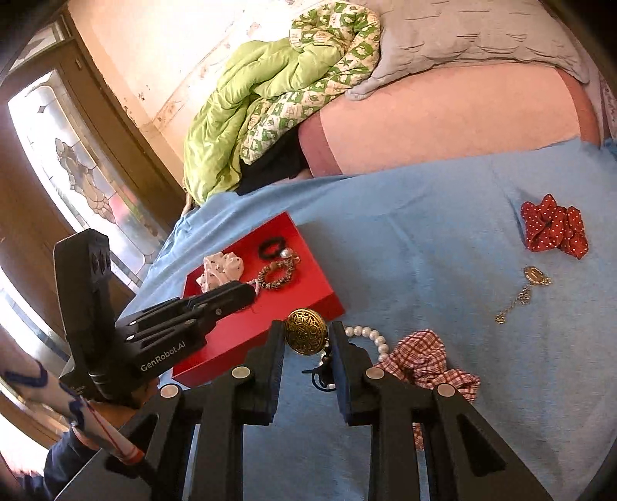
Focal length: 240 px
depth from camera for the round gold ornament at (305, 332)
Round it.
12 cm
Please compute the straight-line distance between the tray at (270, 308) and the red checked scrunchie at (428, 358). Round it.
21 cm
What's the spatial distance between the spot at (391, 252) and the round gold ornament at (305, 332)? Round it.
20 cm
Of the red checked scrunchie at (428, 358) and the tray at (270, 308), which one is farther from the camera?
the tray
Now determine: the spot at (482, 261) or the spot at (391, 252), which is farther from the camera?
the spot at (391, 252)
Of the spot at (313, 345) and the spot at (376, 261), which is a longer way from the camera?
the spot at (376, 261)
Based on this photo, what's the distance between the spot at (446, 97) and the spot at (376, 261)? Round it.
38 cm
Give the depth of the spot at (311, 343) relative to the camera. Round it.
12 cm
